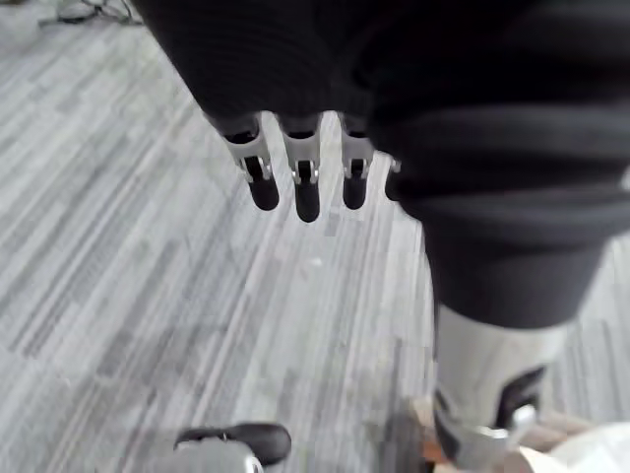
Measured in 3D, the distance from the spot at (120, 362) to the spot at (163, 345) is 67 mm.
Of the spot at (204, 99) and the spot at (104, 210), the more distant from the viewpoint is the spot at (104, 210).
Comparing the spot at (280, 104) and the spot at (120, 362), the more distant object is the spot at (120, 362).
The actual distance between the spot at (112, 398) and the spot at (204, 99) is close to 579 mm.
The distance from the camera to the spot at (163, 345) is 527 mm.
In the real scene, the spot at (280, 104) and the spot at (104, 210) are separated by 699 mm, point to point.
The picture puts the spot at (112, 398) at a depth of 480 mm.
